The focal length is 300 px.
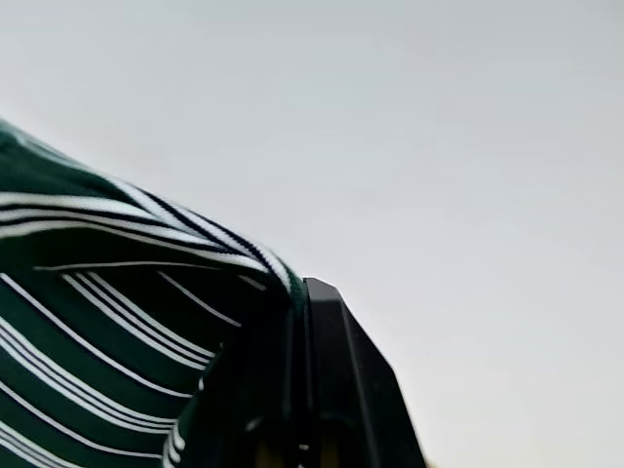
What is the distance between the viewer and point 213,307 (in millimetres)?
80

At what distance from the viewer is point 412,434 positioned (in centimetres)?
5.3

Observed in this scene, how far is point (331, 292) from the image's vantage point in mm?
78

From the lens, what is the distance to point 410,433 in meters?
0.053

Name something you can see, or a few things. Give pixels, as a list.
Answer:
- T-shirt [98, 331]

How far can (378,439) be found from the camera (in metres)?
0.049

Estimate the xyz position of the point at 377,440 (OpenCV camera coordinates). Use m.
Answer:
(0.011, 0.031, 0.049)

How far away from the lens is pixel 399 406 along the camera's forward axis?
0.057 m

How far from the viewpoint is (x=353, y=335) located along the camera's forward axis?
6.5 centimetres

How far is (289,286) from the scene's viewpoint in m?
0.071
